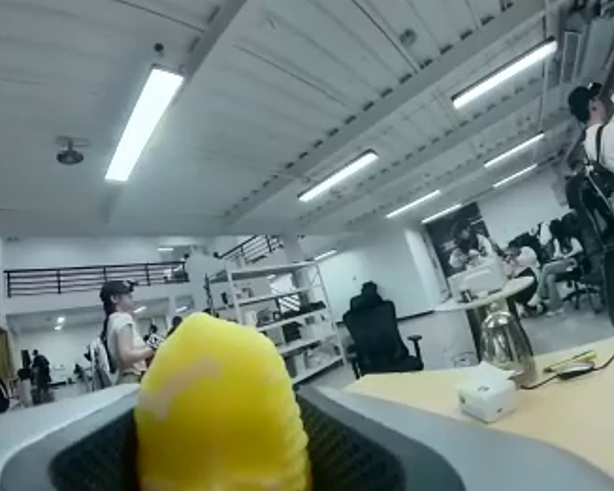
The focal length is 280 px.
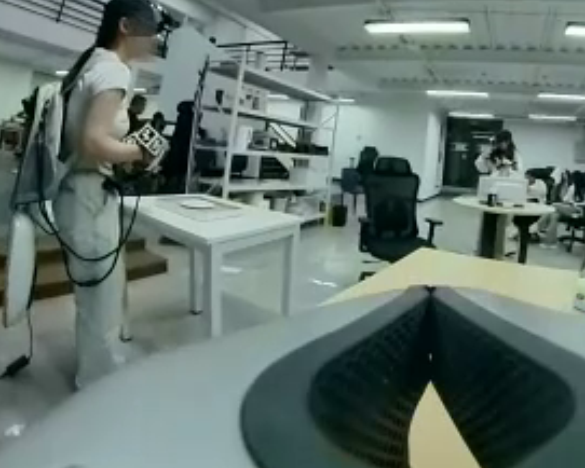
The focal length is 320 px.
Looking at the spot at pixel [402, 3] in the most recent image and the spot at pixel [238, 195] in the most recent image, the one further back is the spot at pixel [238, 195] in the most recent image.
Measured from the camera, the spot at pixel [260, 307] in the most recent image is 2.5 metres away.
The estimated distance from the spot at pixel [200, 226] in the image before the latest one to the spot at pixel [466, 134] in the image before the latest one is 4.2 metres.
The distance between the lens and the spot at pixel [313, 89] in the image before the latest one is 2.4 metres.
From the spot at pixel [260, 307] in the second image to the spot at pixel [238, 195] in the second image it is 1.5 metres.
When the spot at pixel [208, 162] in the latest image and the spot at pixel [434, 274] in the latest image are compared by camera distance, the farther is the spot at pixel [208, 162] in the latest image.
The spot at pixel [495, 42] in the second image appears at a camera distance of 3.2 metres.
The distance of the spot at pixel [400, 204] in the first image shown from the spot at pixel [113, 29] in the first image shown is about 5.1 metres.
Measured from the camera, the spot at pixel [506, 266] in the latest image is 1.0 metres away.
